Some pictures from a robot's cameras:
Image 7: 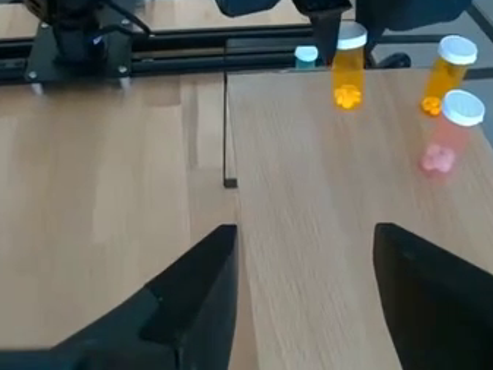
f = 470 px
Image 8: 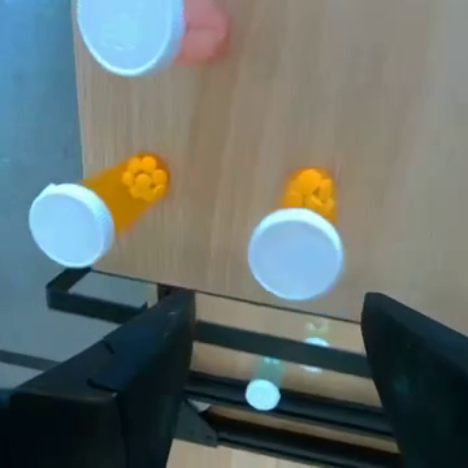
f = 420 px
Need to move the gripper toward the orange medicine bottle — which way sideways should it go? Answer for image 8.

left

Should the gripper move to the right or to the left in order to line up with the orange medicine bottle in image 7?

right

